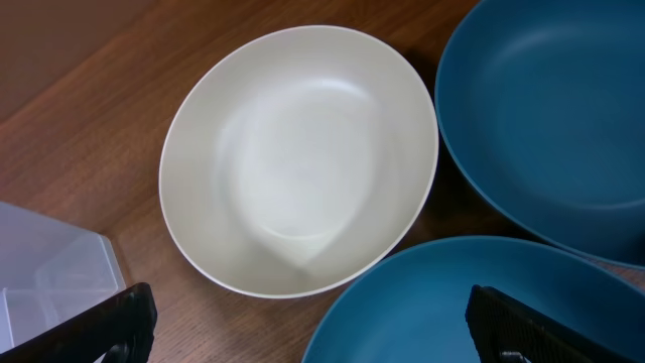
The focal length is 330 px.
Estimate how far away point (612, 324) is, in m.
0.17
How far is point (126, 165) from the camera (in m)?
0.32
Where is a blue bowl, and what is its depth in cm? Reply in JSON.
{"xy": [540, 90], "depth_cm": 24.2}
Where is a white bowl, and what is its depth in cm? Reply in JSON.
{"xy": [300, 147], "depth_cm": 27.7}
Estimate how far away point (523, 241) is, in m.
0.17
